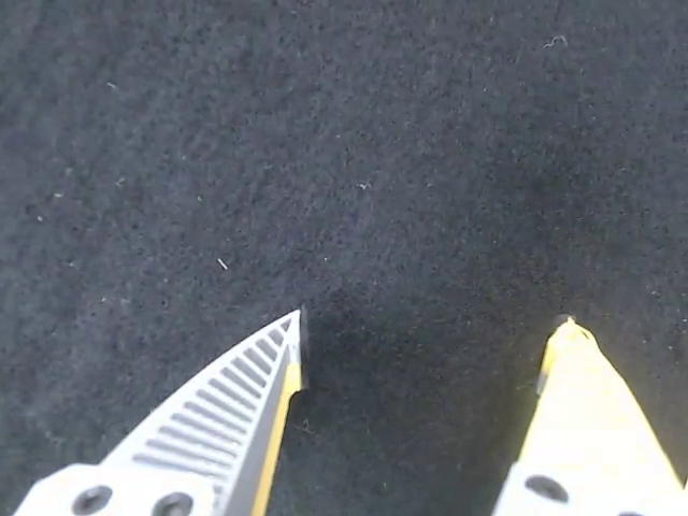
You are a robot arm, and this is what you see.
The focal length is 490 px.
Which one is farther, camera-wise: pixel (139, 474) or pixel (519, 373)?
=> pixel (519, 373)
Compute the depth of pixel (595, 82) in camera coordinates.
=> Around 15.4 cm.
Can you tell how far pixel (401, 402) is from the camera?
=> That's 14.3 cm.
the depth at pixel (539, 281)?
=> Estimated at 15.1 cm.
What's the distance from my viewpoint to pixel (328, 122)?
=> Close to 14.0 cm.
